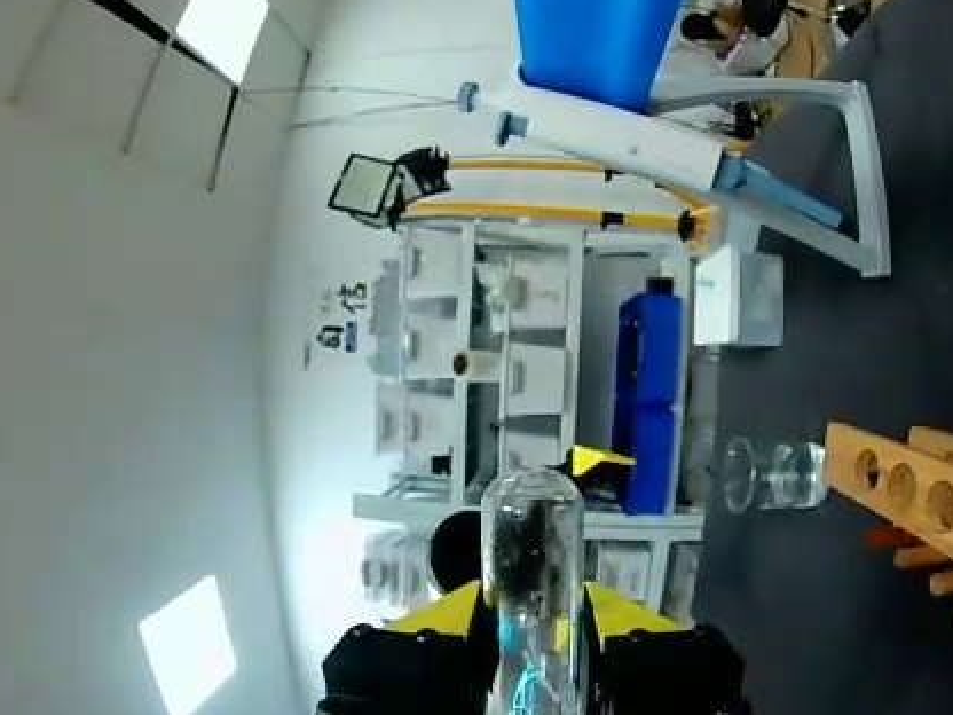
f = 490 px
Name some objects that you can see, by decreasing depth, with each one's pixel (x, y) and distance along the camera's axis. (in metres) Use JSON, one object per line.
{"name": "white storage bin", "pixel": [395, 564], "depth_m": 2.002}
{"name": "white storage bin", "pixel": [415, 425], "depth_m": 1.959}
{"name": "white storage bin", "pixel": [619, 567], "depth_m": 1.944}
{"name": "metal shelving unit", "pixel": [418, 503], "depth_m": 1.890}
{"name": "white storage bin", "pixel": [521, 448], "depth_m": 1.887}
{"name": "white storage bin", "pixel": [429, 338], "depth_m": 1.860}
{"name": "white storage bin", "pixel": [431, 260], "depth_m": 1.794}
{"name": "blue storage bin", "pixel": [647, 436], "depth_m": 1.776}
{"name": "white storage bin", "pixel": [532, 292], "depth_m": 1.769}
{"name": "white storage bin", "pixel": [534, 379], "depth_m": 1.751}
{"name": "blue storage bin", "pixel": [649, 324], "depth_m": 1.721}
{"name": "white storage bin", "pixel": [738, 296], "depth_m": 0.460}

